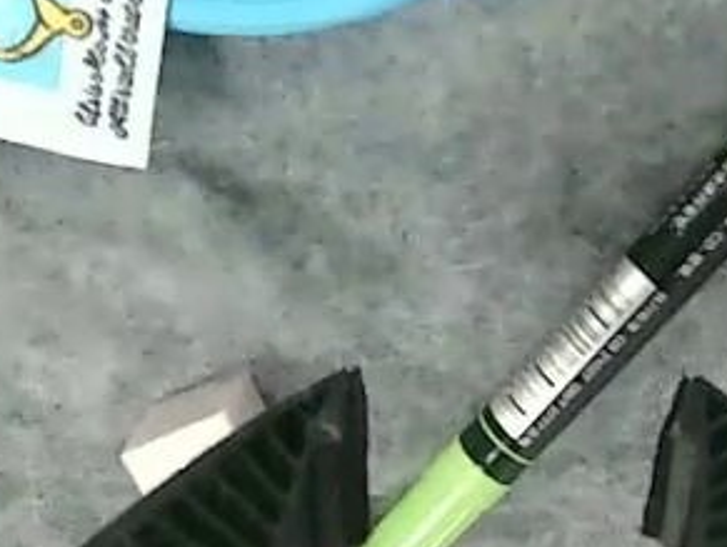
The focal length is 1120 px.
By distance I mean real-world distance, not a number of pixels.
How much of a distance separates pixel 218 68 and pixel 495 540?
0.079 metres

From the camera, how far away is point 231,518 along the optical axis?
0.110 metres

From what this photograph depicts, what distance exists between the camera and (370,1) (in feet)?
0.468

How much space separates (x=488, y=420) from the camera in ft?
0.512

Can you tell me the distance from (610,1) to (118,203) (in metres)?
0.072

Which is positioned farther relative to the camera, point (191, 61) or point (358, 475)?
point (191, 61)

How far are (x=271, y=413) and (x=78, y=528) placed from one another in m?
0.062

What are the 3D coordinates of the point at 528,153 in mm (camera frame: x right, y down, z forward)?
(22, -16, 150)

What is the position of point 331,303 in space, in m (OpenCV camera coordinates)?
(-0.005, 0.004, 0.159)

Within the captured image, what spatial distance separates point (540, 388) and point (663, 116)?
40mm

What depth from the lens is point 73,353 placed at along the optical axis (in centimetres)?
16.5

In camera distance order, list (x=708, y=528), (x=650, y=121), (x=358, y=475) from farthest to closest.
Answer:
(x=650, y=121)
(x=358, y=475)
(x=708, y=528)

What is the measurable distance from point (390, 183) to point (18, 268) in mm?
53

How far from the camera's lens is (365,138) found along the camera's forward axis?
15.1 cm

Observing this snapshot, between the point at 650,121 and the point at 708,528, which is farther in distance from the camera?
the point at 650,121

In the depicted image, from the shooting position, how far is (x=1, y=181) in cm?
15.8

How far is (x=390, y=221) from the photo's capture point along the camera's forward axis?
0.154 m

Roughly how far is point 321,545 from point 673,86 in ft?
0.243

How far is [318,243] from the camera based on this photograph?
0.156 meters

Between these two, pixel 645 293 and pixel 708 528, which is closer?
pixel 708 528

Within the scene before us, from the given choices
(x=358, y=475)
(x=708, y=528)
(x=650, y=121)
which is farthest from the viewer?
(x=650, y=121)

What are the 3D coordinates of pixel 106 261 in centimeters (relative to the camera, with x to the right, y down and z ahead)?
(-3.5, -0.2, 16.0)

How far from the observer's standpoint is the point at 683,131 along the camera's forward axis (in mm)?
147
